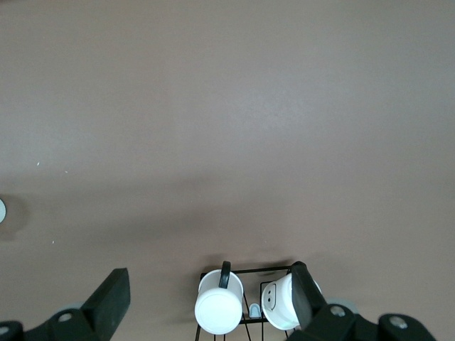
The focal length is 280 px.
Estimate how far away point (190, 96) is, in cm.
58.7
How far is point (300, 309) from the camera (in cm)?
13.1
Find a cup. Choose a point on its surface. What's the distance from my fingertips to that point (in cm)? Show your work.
Where the fingertips would meet: at (211, 271), depth ≈ 16.4 cm
Cup: at (218, 302), depth ≈ 48.7 cm
Forward = object depth - fingertip depth = 48.7 - 16.4 = 32.3 cm
Right of the fingertips ≈ -0.8 cm
Down from the fingertips ≈ 17.3 cm
Total distance = √(forward² + right² + down²) = √(32.3² + (-0.8)² + 17.3²) = 36.6 cm
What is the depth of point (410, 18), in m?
0.562
